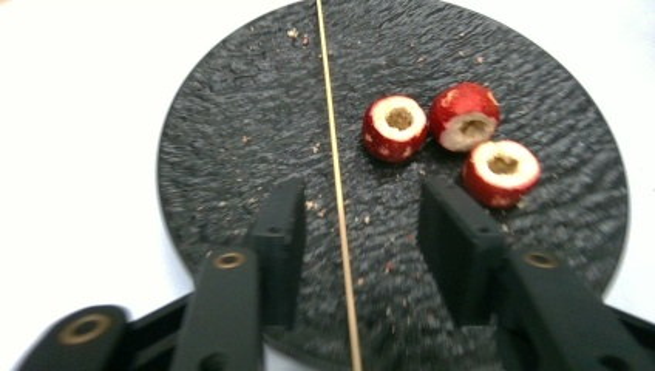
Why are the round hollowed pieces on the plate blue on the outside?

They aren't blue; their outsides are red.

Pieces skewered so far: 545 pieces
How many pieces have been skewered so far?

So far, 545 pieces have been skewered.

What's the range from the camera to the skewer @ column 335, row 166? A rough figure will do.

approximately 16 cm

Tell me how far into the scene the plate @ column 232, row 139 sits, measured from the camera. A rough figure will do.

approximately 16 cm

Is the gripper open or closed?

The gripper is open.

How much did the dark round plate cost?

Can't tell from the photo.

